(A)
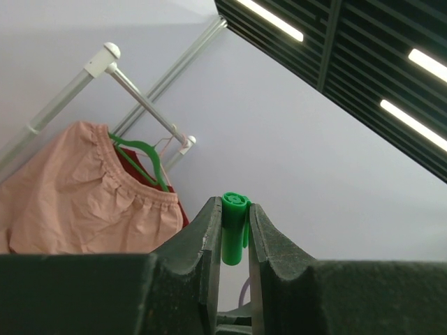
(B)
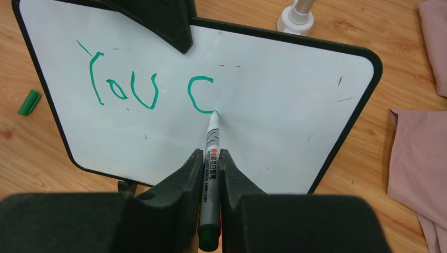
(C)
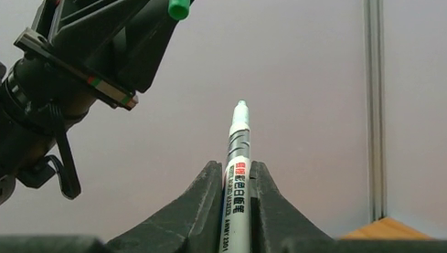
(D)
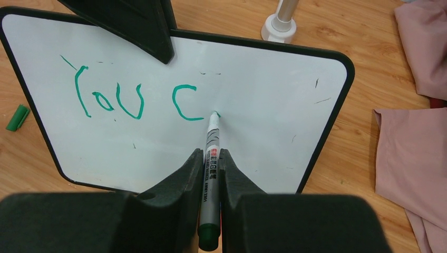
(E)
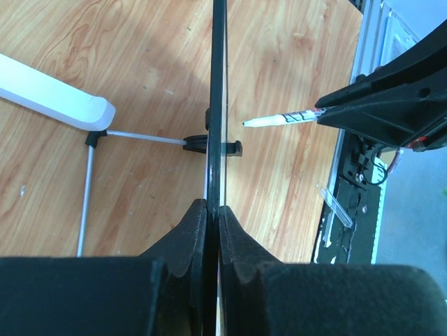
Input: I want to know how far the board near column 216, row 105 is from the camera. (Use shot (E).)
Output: 13.0 centimetres
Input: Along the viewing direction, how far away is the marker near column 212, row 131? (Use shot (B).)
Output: 17.2 centimetres
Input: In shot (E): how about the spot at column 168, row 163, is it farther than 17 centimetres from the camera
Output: Yes
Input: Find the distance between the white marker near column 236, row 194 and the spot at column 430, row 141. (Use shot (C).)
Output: 79.7 centimetres
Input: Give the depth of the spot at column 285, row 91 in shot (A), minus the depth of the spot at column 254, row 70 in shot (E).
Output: 52.9 centimetres
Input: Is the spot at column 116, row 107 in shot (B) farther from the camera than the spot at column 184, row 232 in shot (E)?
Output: Yes
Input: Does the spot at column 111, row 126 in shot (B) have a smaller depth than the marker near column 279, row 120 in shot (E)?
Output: Yes
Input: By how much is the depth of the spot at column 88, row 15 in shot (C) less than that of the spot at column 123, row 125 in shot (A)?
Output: 80.1 centimetres
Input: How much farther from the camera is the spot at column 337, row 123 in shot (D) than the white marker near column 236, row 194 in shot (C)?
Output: 24.1 centimetres
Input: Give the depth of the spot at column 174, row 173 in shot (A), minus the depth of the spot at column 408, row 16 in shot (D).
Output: 54.0 centimetres
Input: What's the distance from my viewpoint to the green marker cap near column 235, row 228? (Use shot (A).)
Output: 14.0 centimetres
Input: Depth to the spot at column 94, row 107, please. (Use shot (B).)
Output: 22.6 centimetres
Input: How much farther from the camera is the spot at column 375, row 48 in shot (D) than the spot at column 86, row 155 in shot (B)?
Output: 15.2 centimetres
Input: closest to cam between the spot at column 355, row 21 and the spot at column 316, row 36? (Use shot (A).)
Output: The spot at column 355, row 21
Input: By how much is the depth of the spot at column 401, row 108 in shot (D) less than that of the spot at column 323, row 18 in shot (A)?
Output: 202.6 centimetres
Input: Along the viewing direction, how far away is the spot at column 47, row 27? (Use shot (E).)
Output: 28.8 centimetres
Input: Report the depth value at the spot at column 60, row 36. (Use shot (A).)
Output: 68.3 centimetres
